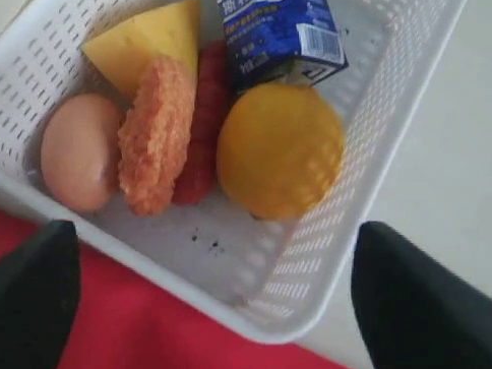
**Calculate the end-effector-frame translation, excluding approach, that aligns the gripper with the yellow cheese wedge. Give it in centimetres.**
2.2 cm left and 3.0 cm up

**Calculate the end-effector-frame translation, excluding approach, that aligns the gripper with the red cloth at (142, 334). Give it in centimetres.**
3.2 cm left and 9.1 cm down

**Is the gripper going to be short of the red cloth even after moving 10 cm in the direction it points? True or false?**
false

**What depth does the camera see the yellow cheese wedge at? Give it in centimetres.**
23.7 cm

